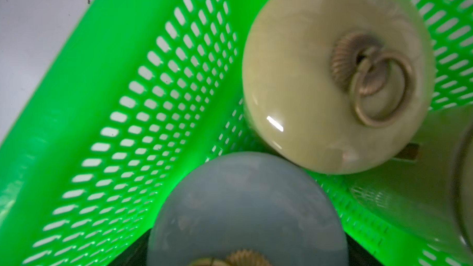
**The tipped canister at column 425, row 187 is on the left or the right of the end effector?**
right

**Which way, up or down in its own camera frame, should the end effector shift to point directly at the tipped canister at column 425, row 187?**
up

